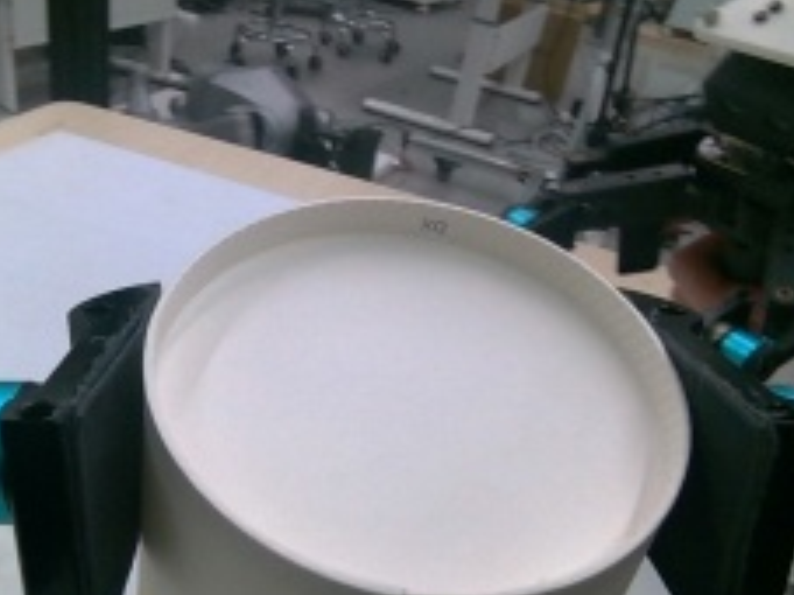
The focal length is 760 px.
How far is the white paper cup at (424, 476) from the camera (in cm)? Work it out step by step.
Physical size ≈ 5.6 cm
Edges: (148, 476), (680, 476)
Size in pixels = 680 − 148 = 532 px
Distance from the camera = focal length × physical size ÷ size in pixels = 760 × 5.6 ÷ 532 = 8.0 cm
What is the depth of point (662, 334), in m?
0.096
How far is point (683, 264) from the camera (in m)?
0.320
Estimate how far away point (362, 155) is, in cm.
200.2
